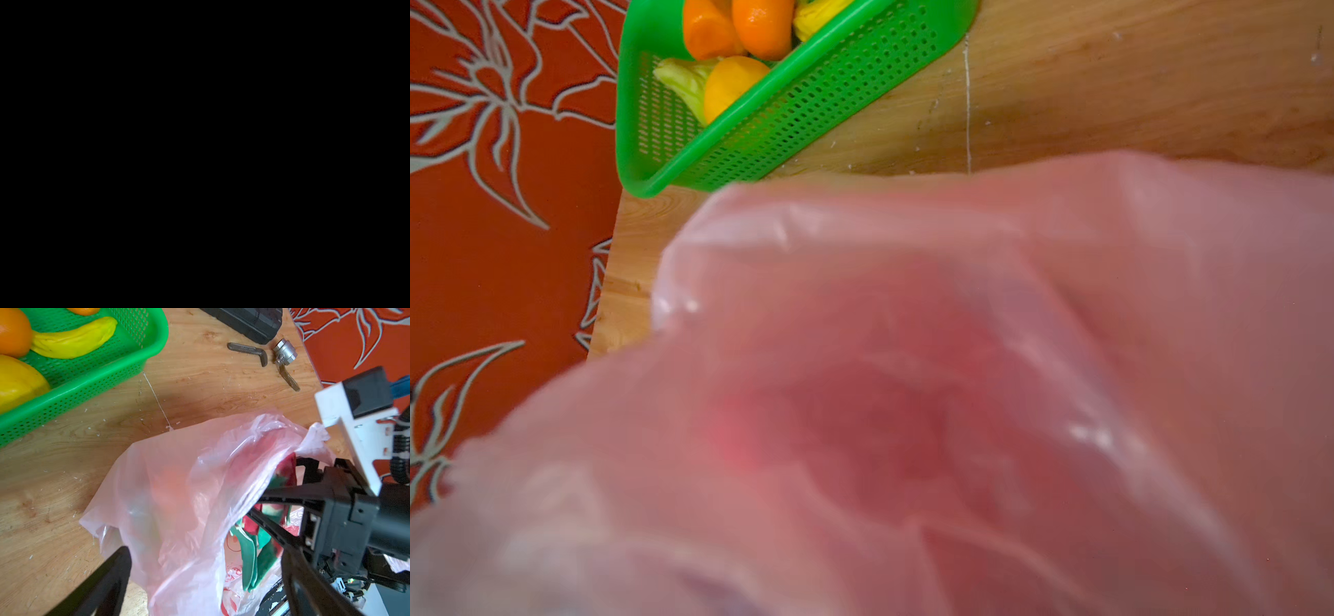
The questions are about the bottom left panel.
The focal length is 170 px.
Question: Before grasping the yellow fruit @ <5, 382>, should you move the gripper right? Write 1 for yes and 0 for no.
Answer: 0

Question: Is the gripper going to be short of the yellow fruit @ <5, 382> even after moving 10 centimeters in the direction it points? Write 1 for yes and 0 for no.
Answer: 1

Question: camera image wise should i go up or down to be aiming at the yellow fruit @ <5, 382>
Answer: Up.

